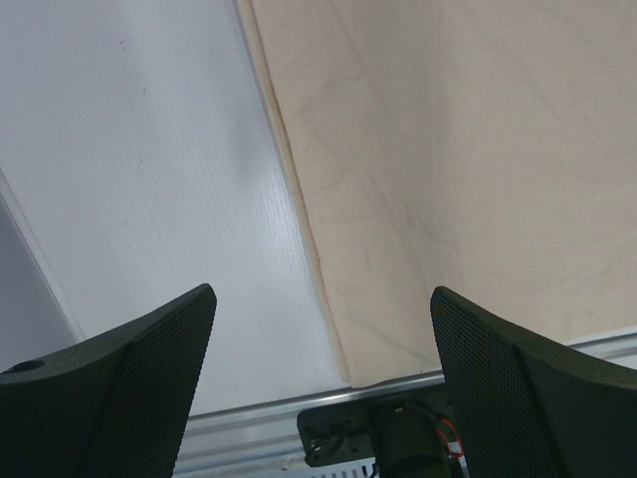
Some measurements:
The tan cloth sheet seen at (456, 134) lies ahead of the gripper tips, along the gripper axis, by 6 in.
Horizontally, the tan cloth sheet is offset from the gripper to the right.
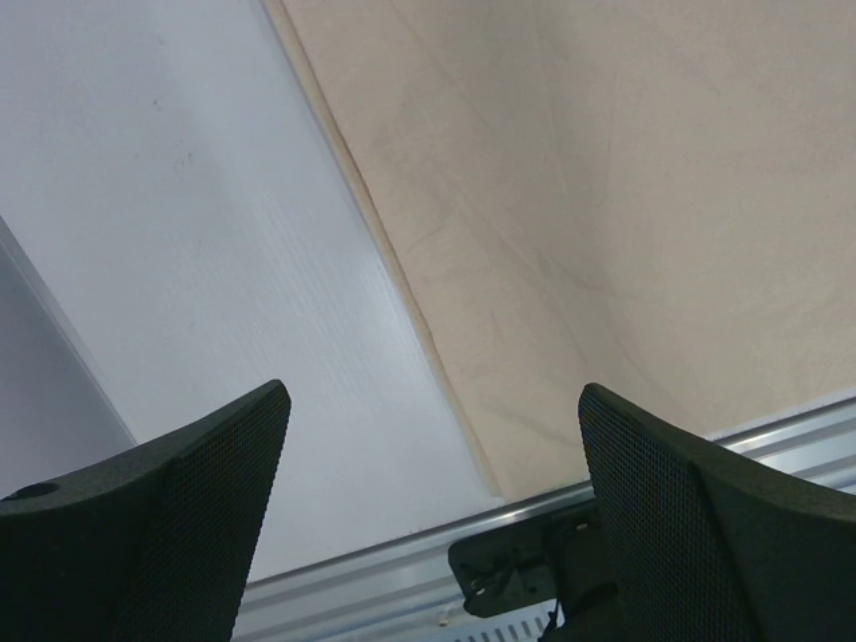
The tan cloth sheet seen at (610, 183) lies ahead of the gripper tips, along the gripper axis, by 7 in.
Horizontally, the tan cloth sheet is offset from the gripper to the right.
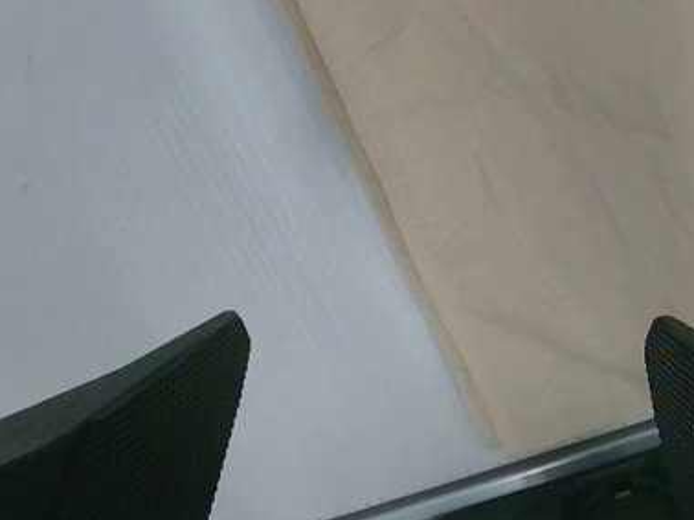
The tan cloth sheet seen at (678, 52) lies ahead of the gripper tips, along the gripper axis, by 6 in.
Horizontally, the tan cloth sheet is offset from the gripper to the right.
